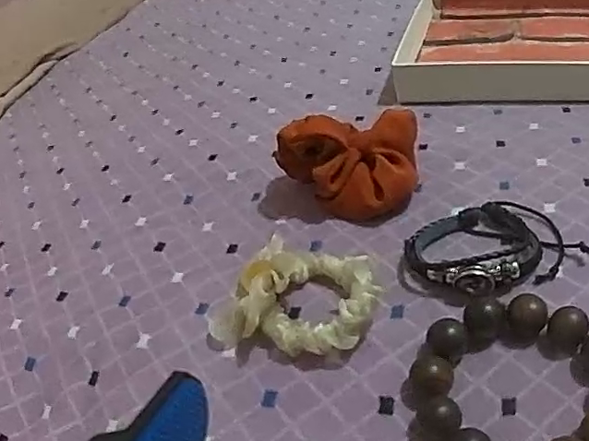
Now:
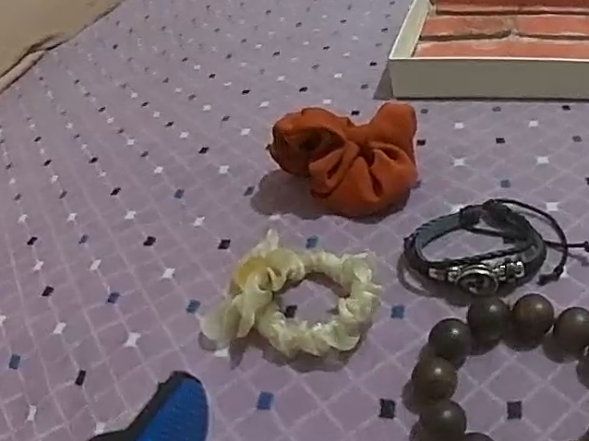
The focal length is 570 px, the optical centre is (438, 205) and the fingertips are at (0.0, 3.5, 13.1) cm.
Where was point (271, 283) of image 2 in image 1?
[275, 285]
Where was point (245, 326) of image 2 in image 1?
[250, 327]
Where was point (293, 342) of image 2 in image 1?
[296, 342]
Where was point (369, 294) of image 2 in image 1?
[369, 295]
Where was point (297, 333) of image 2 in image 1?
[300, 333]
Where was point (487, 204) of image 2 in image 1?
[486, 206]
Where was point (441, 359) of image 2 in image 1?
[438, 357]
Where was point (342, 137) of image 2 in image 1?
[344, 144]
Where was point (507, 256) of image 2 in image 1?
[503, 257]
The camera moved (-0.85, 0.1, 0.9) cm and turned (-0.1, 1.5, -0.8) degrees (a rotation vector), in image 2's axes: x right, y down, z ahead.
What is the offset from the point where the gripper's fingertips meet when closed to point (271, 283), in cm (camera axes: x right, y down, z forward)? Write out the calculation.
Match in image 1: (275, 285)
Lens distortion: small
With the camera's turn undone = (275, 285) rotated by (0.1, -1.5, 0.8) degrees = (258, 282)
Disparity in x = 258 - 271 = -13 px
Pixels from centre = 258 - 438 = -180 px
Depth = (focal length × move right - pixels from centre × move ahead) / disparity = (570 × (-0.85) - (-180) × 0.9) / (-13) = (-484.5 - (-162)) / (-13) = -322.5 / (-13) = 24.8 cm
Right of the camera ≈ -7.6 cm
Down from the camera ≈ 3.5 cm
Offset = (right, down, depth) - fingertips = (-7.6, 3.5, 24.8) - (0.0, 3.5, 13.1) = (-7.6, 0.0, 11.7) cm
Would the fingertips close on that exact spot? no
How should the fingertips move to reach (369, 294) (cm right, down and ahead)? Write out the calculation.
Match in image 1: (369, 295)
Lens distortion: small
With the camera's turn undone = (369, 295) rotated by (0.1, -1.5, 0.8) degrees = (353, 293)
Disparity in x = 353 - 369 = -16 px
Pixels from centre = 353 - 438 = -85 px
Depth = (focal length × move right - pixels from centre × move ahead) / disparity = (570 × (-0.85) - (-85) × 0.9) / (-16) = (-484.5 - (-76.5)) / (-16) = -408 / (-16) = 25.5 cm
Right of the camera = (x - centre x) × depth / focal length = (369 - 438) × 25.5 / 570 = -3.1 cm
Down from the camera = (y - centre y) × depth / focal length = (294 - 205) × 25.5 / 570 = 4.0 cm
Offset = (right, down, depth) - fingertips = (-3.1, 4.0, 25.5) - (0.0, 3.5, 13.1) = (-3.1, 0.5, 12.4) cm
Would the fingertips close on that exact spot? no
